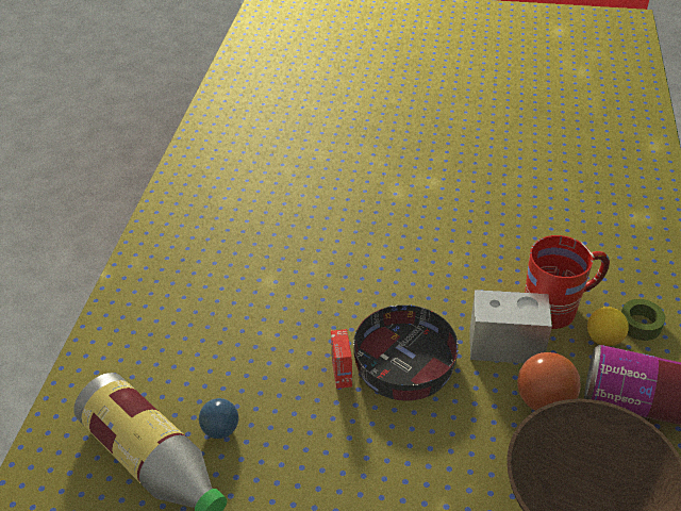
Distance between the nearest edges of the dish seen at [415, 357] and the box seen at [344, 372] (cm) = 0.6
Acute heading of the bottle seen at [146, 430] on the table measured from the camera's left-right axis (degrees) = 44
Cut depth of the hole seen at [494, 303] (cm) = 0.5
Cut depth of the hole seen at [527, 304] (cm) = 0.5
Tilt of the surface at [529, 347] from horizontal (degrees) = 90
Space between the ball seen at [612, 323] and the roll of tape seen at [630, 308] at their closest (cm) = 0.6
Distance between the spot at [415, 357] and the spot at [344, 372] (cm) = 9.5
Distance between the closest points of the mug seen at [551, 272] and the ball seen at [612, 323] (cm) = 1.9
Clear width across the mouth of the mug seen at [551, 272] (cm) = 6.8
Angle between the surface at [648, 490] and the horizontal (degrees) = 46
